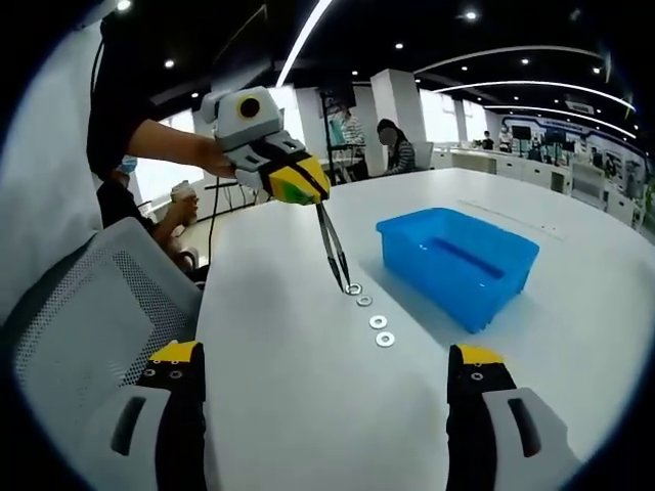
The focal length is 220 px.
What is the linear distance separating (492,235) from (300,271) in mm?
252

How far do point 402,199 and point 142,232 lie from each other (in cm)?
54.7

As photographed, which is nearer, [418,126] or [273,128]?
[273,128]

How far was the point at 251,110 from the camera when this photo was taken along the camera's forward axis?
18.7 centimetres

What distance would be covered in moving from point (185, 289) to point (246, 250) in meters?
0.147

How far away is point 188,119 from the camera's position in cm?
315.2

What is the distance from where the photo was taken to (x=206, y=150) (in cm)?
23.1

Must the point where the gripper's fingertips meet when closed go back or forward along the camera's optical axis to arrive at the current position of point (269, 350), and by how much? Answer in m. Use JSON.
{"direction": "forward", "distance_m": 0.045}

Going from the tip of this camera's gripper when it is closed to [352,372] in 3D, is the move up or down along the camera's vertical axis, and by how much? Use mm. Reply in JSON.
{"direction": "down", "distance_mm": 29}

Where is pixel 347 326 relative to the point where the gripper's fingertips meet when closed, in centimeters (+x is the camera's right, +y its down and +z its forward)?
(1.3, 0.7, 6.0)

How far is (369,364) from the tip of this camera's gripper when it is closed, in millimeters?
42

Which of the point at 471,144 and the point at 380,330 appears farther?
the point at 471,144

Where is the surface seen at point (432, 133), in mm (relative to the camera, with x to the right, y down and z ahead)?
(2539, -2863, 4311)

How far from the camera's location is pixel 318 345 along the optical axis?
171 millimetres

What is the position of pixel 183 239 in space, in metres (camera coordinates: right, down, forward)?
(-2.519, -0.177, 3.147)

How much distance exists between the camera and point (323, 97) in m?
1.694

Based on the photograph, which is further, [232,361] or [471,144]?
[471,144]

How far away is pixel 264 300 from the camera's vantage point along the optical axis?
23.8 cm

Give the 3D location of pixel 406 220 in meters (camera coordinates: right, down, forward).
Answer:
(0.102, -0.039, 0.268)

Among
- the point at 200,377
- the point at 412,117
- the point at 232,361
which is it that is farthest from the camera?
the point at 412,117

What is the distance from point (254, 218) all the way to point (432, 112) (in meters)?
5.646

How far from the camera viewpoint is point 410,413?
0.334 feet

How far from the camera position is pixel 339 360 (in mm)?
154

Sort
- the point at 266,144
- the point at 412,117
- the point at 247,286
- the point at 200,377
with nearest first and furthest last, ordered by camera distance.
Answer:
1. the point at 200,377
2. the point at 266,144
3. the point at 247,286
4. the point at 412,117

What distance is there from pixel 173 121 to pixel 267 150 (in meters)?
4.975

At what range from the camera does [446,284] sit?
16.7 centimetres
